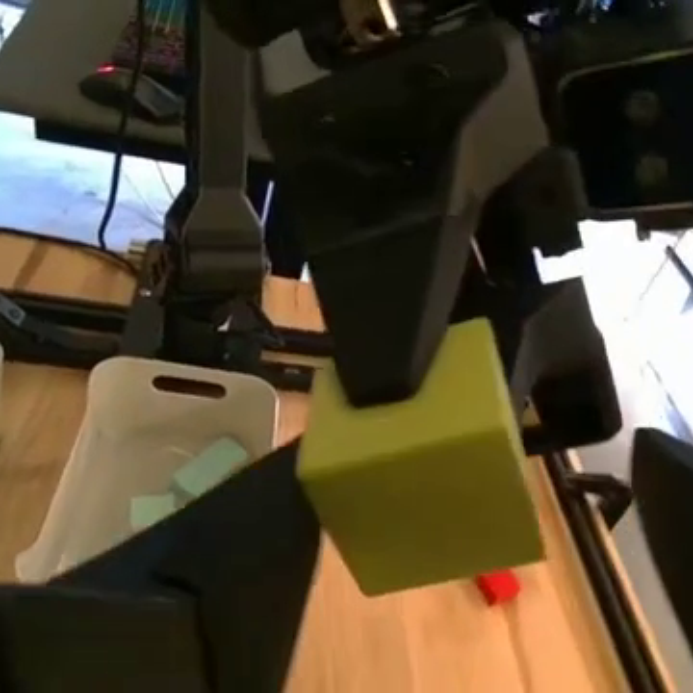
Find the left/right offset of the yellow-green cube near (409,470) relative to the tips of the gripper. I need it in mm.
left by 13mm

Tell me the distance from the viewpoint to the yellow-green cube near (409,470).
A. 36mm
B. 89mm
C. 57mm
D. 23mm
B

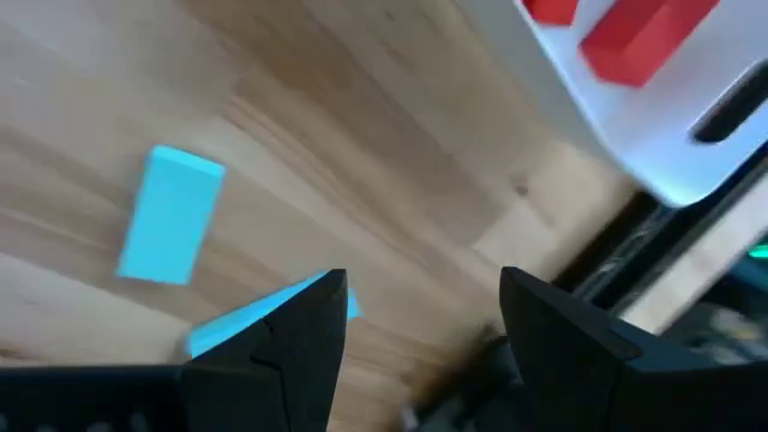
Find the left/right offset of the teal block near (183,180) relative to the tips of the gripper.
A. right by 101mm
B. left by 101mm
B

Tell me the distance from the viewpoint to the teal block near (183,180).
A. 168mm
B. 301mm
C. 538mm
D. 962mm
A

